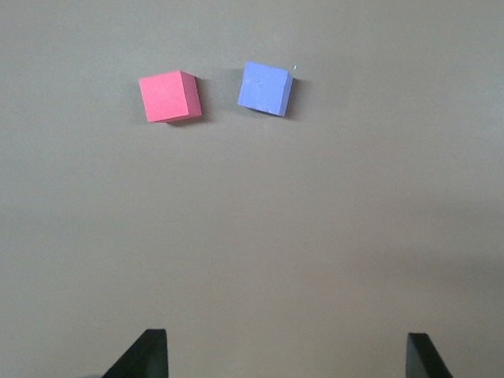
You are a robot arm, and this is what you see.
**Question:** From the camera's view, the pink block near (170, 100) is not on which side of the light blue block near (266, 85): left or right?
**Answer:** right

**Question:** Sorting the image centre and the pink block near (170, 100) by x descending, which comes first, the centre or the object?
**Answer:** the centre

